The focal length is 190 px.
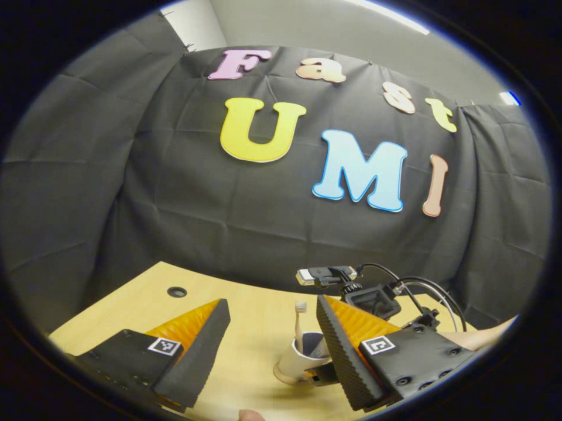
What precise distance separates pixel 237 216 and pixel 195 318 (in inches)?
26.26

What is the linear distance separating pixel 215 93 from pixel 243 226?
77.9cm

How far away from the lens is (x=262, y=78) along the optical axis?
0.74 m

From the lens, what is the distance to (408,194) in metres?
0.74

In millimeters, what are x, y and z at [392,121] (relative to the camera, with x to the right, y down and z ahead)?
(587, -530, 747)

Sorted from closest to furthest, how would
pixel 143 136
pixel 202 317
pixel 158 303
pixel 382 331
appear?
pixel 382 331 → pixel 202 317 → pixel 158 303 → pixel 143 136

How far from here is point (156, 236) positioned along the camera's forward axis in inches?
29.22

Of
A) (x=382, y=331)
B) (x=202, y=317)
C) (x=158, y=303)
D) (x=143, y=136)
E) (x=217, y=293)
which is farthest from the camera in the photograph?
(x=143, y=136)

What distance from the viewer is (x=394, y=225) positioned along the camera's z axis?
29.63 inches

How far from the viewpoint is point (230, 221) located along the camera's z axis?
75.0 centimetres

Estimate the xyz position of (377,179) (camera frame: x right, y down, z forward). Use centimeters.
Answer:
(42.8, -15.9, 73.9)

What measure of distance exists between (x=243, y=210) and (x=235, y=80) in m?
0.78

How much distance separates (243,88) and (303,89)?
0.30m

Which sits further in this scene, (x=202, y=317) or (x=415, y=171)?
(x=415, y=171)

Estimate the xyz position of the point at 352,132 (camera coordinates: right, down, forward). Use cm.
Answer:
(32.8, -40.8, 74.7)

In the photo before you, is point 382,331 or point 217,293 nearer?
point 382,331

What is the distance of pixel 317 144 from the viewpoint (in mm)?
755

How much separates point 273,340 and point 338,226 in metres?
0.56

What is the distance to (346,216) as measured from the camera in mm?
758

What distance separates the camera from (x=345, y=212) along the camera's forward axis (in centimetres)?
75.8

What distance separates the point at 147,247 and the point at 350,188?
1003 millimetres

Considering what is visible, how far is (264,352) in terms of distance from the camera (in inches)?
11.60

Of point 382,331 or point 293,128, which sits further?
point 293,128
